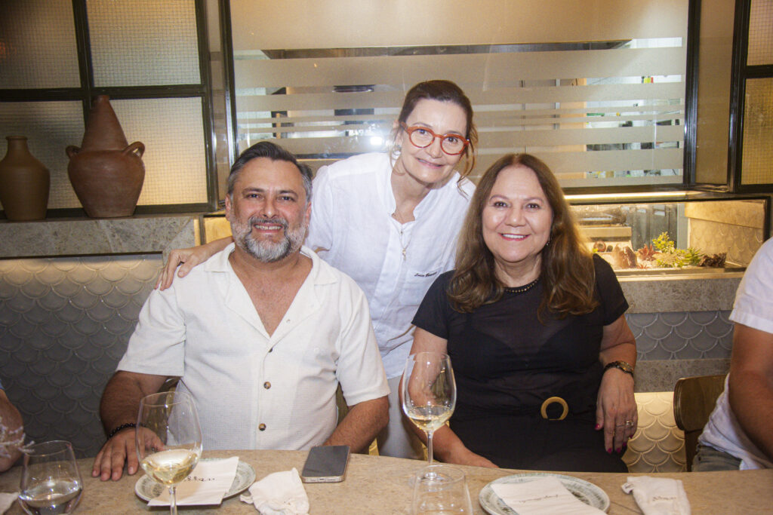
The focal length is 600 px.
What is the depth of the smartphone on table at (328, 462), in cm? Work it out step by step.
Edges: (303, 464), (347, 464)
Actual size ≈ 9.1 cm
Apparent size = 347 - 303 = 44 px
Depth = focal length · actual size / apparent size = 600 · 9.1 / 44 = 124.1 cm
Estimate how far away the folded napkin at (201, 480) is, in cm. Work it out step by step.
Edges: (148, 506), (238, 457)
Actual size ≈ 20.0 cm
Apparent size = √((238 - 148)² + (506 - 457)²) = 102 px
Depth = focal length · actual size / apparent size = 600 · 20.0 / 102 = 117.6 cm
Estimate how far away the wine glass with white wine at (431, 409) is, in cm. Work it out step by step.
Edges: (429, 352), (429, 466)
Actual size ≈ 22.9 cm
Apparent size = 466 - 352 = 114 px
Depth = focal length · actual size / apparent size = 600 · 22.9 / 114 = 120.5 cm
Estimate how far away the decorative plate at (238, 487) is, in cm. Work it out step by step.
Edges: (135, 483), (255, 477)
Actual size ≈ 23.5 cm
Apparent size = √((255 - 135)² + (483 - 477)²) = 120 px
Depth = focal length · actual size / apparent size = 600 · 23.5 / 120 = 117.5 cm
